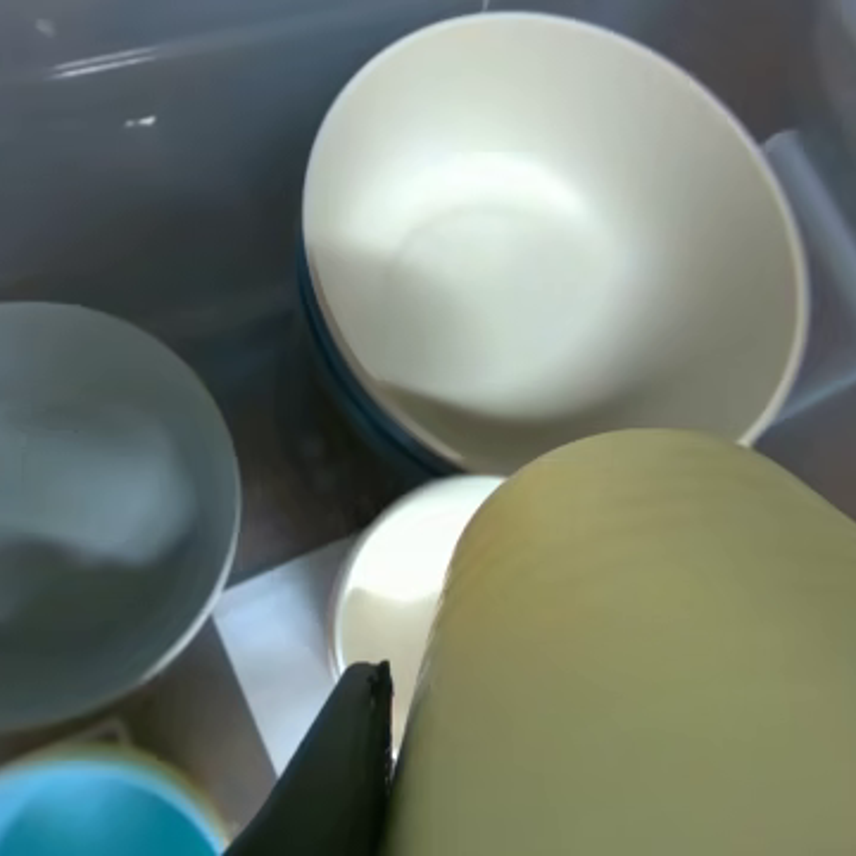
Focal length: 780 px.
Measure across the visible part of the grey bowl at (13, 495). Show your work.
Actual span ≈ 12.0 cm
Edge pixels: (7, 305), (7, 728)
Apparent span = 728 − 305 = 423 px
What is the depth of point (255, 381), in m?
0.30
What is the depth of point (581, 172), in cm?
29.4
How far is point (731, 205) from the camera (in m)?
0.27
